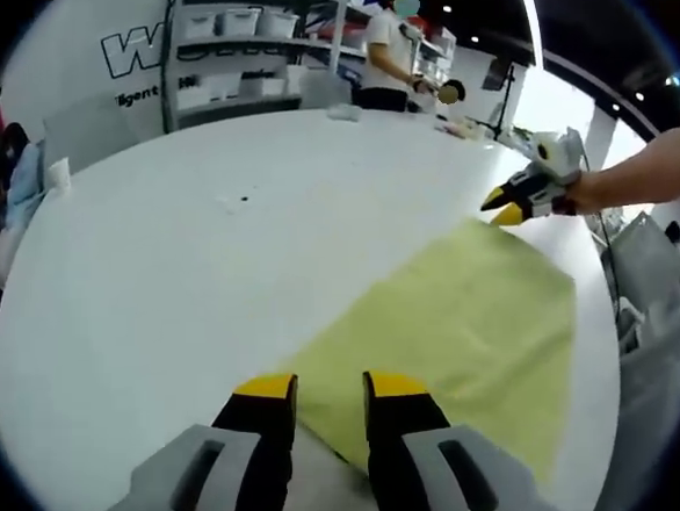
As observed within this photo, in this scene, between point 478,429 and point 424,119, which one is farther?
point 424,119

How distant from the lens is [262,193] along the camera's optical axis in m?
0.31

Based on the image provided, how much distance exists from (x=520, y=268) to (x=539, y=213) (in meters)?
0.09

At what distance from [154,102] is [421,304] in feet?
8.19

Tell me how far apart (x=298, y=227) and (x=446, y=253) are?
0.17 meters

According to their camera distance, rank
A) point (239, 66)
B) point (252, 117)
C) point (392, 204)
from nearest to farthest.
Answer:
point (392, 204) → point (252, 117) → point (239, 66)

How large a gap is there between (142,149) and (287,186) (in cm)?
52.9

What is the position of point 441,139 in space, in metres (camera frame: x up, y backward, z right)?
(0.452, -0.832, 0.397)

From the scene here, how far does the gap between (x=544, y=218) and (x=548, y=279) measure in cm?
29.9

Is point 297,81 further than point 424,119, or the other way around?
point 297,81

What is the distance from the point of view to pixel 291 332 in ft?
0.56

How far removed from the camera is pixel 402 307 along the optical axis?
195mm

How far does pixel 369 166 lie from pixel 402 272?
10.95 inches

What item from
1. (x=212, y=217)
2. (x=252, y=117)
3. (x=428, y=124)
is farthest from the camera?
(x=428, y=124)

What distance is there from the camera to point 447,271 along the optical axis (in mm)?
237

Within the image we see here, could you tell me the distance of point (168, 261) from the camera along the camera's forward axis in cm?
20.1

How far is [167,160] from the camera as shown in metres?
0.40

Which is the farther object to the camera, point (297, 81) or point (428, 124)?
point (297, 81)

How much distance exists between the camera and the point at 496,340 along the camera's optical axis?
18.0 cm

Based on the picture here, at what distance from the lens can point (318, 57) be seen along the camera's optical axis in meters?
2.24

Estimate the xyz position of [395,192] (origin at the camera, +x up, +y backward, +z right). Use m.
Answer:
(0.098, -0.368, 0.086)

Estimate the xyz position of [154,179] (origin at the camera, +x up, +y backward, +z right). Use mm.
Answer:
(137, -331, -326)

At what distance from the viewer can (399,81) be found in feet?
3.85
